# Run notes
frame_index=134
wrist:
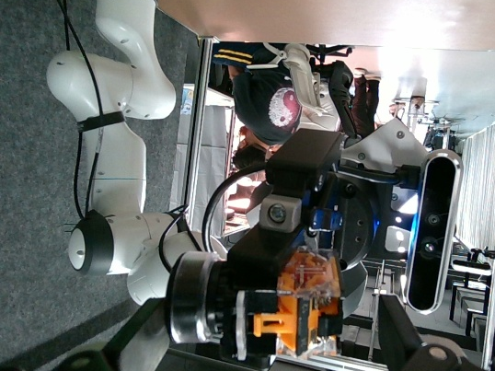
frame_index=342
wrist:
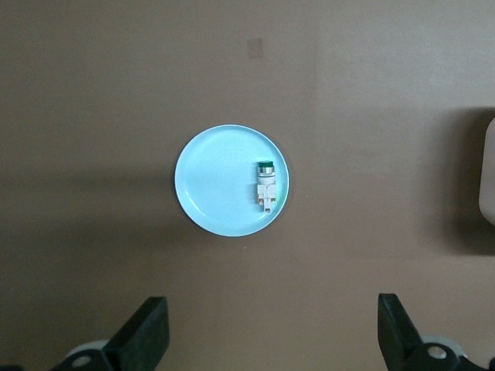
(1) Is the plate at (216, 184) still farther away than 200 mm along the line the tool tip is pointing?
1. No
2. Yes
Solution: 2
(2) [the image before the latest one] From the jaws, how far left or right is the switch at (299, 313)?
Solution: right: 11 mm
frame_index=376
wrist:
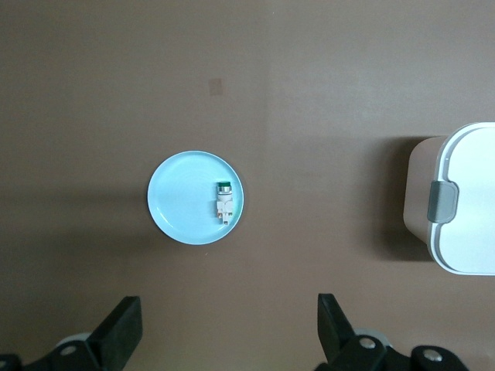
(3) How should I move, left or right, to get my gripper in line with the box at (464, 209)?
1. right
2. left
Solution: 1
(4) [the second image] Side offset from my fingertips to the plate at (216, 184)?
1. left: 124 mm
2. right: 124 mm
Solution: 1
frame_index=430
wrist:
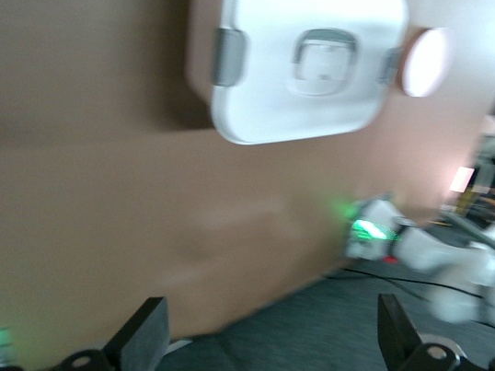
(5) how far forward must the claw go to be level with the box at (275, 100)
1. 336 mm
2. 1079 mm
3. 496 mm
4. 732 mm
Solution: 1
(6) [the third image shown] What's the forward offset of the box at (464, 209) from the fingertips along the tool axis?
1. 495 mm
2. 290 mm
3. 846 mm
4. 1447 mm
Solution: 2
